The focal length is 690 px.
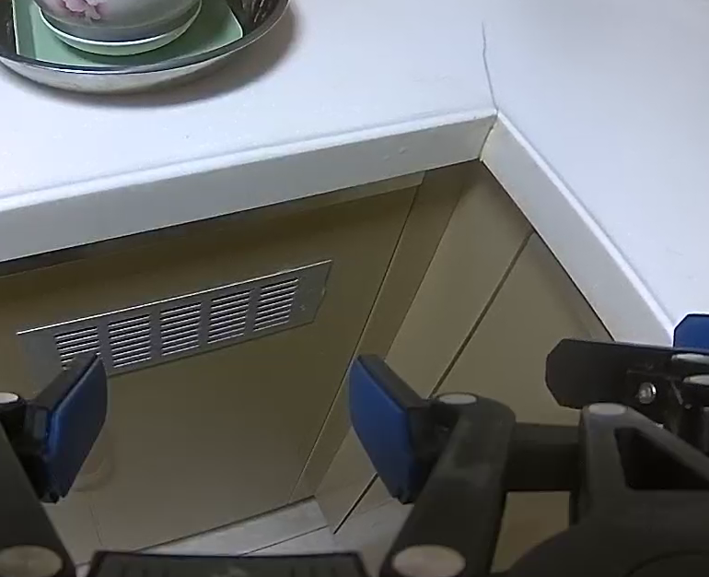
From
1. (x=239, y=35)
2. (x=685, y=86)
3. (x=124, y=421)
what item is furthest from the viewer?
(x=124, y=421)

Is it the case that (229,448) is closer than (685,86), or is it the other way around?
(685,86)

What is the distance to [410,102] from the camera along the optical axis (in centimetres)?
40.8

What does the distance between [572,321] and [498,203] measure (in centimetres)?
10.1

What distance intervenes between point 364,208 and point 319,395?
28.2 cm

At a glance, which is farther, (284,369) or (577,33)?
(284,369)

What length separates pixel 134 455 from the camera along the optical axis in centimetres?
63.3

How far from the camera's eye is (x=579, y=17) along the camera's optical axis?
1.774ft

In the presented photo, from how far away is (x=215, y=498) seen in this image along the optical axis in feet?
2.727

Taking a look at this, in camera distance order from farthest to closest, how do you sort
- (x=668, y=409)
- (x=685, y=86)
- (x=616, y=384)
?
(x=685, y=86) > (x=616, y=384) > (x=668, y=409)

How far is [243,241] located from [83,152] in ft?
0.438

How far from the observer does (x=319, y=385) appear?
67.8cm

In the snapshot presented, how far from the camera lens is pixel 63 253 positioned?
0.367 m

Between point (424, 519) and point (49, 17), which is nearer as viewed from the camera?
point (424, 519)

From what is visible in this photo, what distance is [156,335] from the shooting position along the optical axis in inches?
18.83

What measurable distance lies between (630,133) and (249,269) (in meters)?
0.281

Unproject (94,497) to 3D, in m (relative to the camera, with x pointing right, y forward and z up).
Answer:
(-0.268, 0.678, -0.231)

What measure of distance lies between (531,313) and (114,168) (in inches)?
11.45

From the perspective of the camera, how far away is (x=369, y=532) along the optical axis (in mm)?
875

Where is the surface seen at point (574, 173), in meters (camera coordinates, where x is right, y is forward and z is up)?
(0.134, 0.398, 0.065)

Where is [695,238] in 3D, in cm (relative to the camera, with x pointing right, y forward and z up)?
(21.3, 39.0, 2.4)

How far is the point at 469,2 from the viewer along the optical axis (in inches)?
20.11

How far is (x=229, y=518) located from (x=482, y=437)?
92.2 centimetres
